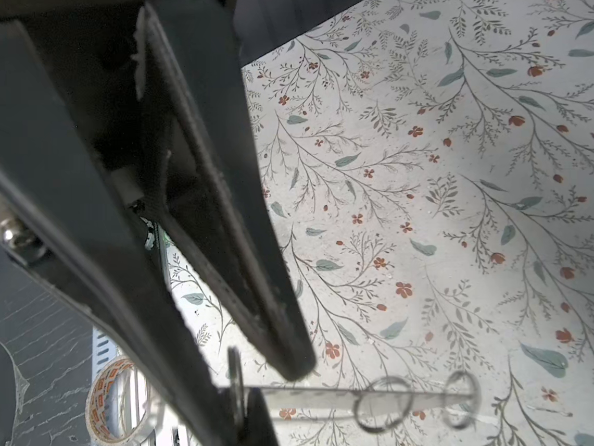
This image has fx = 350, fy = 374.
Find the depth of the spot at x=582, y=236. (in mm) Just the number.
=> 378
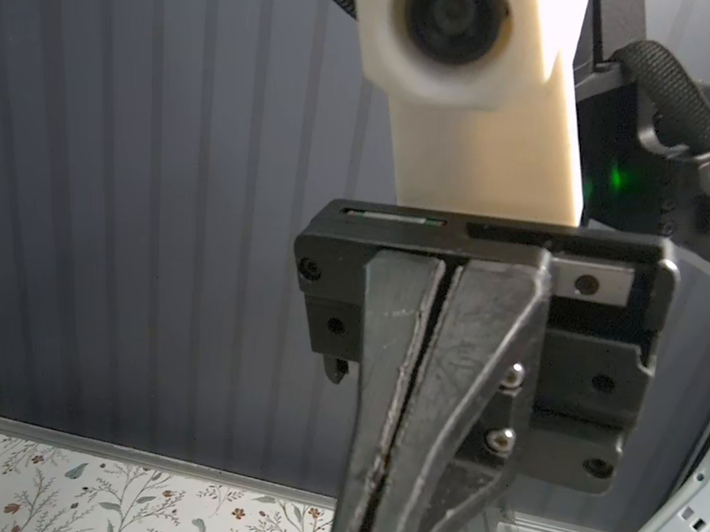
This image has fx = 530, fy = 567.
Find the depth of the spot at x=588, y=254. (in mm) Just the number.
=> 144
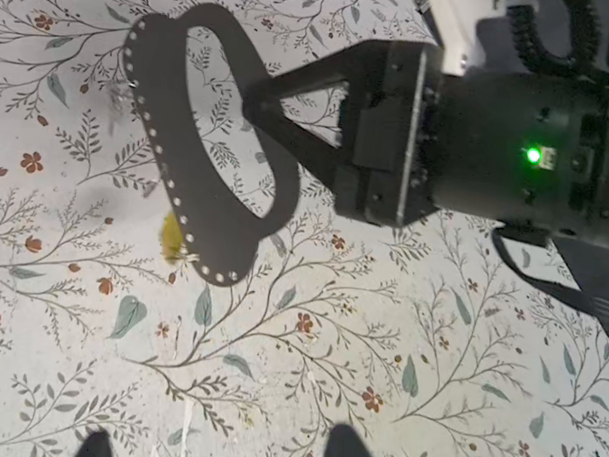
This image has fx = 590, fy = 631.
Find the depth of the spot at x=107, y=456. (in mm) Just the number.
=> 93
